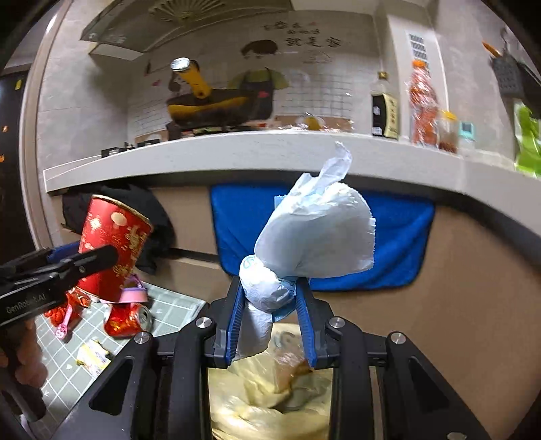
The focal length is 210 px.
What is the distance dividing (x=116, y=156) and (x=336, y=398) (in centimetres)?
49.2

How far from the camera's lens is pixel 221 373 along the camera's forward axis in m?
0.262

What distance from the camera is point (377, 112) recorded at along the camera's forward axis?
489mm

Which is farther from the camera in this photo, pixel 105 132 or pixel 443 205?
pixel 105 132

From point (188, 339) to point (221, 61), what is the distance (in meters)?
1.064

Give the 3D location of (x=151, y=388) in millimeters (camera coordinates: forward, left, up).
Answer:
(46, 39, -53)

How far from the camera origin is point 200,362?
0.184ft

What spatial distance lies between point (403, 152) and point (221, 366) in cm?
29.2

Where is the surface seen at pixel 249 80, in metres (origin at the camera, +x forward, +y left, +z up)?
(0.731, 0.087, 0.646)

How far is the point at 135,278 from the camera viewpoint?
0.408 metres

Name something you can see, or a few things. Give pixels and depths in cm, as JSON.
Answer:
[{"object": "yellow bag", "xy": [271, 396], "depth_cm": 25.9}, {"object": "tissue wad", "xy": [314, 237], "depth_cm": 9.8}]

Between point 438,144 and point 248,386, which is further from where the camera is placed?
point 438,144

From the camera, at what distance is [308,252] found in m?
0.103

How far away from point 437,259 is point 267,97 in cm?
82.4

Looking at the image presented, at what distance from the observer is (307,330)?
0.252 feet

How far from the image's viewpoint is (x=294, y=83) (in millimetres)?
697

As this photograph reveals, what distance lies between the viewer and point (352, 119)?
70.2 cm

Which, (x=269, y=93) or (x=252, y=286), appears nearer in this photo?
(x=252, y=286)
